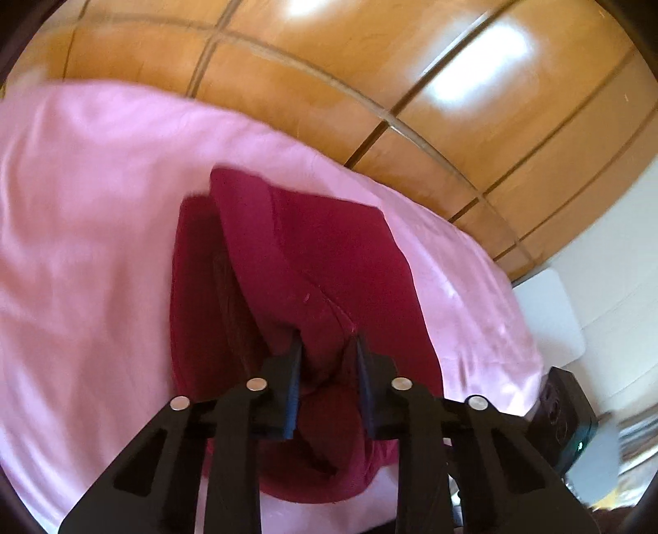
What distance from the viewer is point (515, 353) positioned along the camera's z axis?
0.546m

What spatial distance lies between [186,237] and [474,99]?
0.617 meters

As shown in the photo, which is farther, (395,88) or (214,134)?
(395,88)

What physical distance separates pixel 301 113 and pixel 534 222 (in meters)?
0.921

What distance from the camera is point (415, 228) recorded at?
51.3cm

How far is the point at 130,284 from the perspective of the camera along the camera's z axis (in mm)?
150

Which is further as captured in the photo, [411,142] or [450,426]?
[411,142]

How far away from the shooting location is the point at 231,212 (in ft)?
0.618

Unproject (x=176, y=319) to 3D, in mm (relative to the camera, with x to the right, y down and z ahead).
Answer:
(-103, 30, 147)

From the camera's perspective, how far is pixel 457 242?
2.187ft

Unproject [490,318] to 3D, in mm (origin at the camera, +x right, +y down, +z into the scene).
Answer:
(386, 107, 524)

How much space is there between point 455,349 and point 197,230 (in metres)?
0.406

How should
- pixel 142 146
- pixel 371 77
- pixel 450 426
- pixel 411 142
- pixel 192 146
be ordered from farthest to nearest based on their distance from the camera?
pixel 411 142
pixel 371 77
pixel 192 146
pixel 142 146
pixel 450 426

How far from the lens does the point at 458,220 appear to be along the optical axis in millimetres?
742

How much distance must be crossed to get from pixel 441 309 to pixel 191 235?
39.7 centimetres

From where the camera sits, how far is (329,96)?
1.330 feet

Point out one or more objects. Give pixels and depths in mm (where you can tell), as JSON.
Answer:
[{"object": "wooden headboard", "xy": [369, 74], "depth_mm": 376}, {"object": "cloth", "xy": [312, 263]}]

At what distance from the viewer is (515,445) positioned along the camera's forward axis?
45 millimetres
